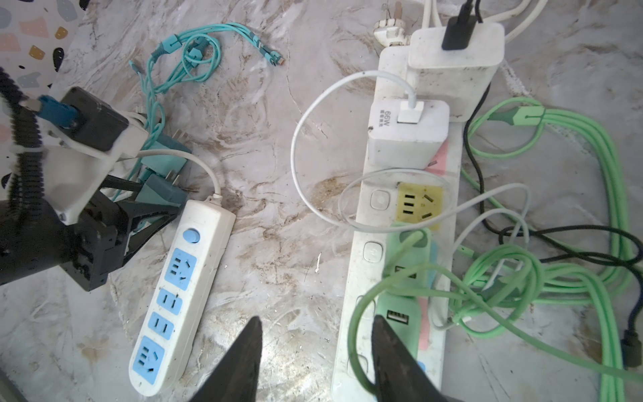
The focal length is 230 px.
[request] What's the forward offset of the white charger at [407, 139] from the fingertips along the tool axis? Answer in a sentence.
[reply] The fingertips would come level with the white charger at [407, 139] after a forward move of 86mm.
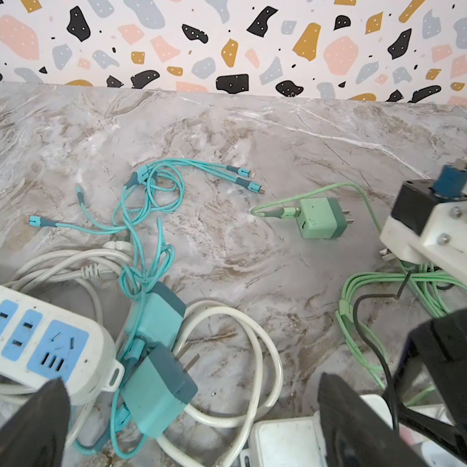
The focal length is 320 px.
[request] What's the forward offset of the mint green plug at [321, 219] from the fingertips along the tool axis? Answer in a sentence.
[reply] The fingertips would come level with the mint green plug at [321, 219] after a forward move of 253mm.
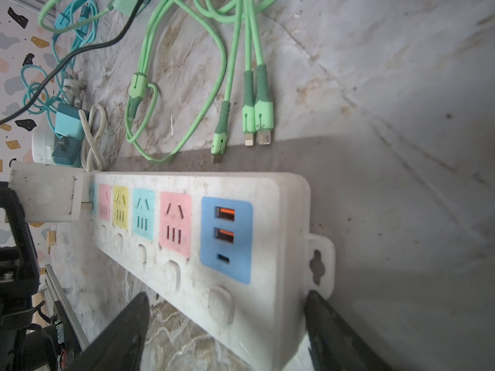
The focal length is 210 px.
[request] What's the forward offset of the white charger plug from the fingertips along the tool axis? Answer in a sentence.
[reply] The fingertips would come level with the white charger plug after a forward move of 114mm.
